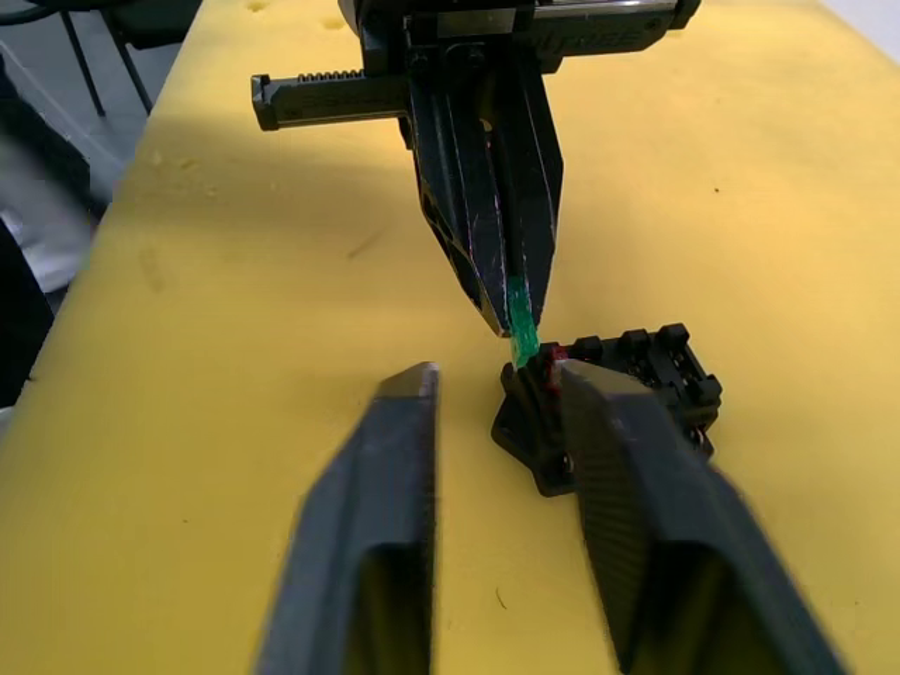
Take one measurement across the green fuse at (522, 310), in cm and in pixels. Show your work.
Physical size ≈ 2.0 cm
Opposite edges: (519, 277), (527, 362)
Size in pixels = √((527 − 519)² + (362 − 277)²) = 85 px
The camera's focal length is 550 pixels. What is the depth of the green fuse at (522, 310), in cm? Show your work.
Depth = focal length × physical size / size in pixels = 550 × 2.0 / 85 = 12.9 cm
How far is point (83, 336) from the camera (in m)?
0.211
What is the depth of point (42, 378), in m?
0.198
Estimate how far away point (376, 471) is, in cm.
6.6
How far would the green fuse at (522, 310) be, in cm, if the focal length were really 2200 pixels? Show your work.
Depth = focal length × physical size / size in pixels = 2200 × 2.0 / 85 = 51.8 cm
